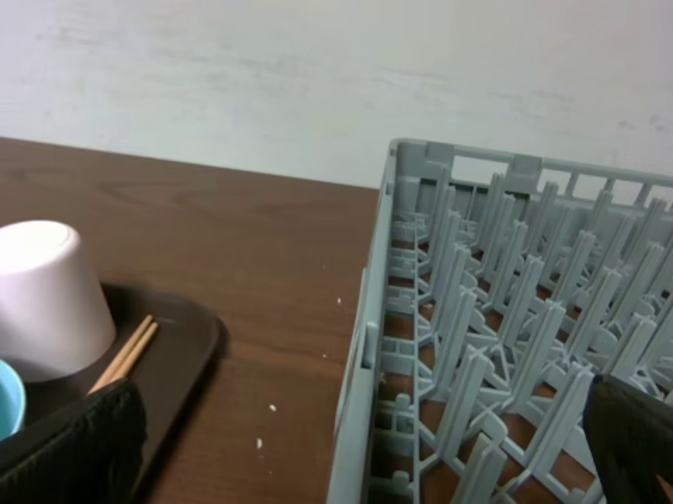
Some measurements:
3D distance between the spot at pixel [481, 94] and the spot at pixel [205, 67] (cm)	33.9
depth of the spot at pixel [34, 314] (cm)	27.3
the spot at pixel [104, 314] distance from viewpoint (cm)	32.6
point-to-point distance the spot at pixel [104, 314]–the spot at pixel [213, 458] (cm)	13.5
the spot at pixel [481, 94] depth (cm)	53.5
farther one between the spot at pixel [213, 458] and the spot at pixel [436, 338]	spot at pixel [436, 338]
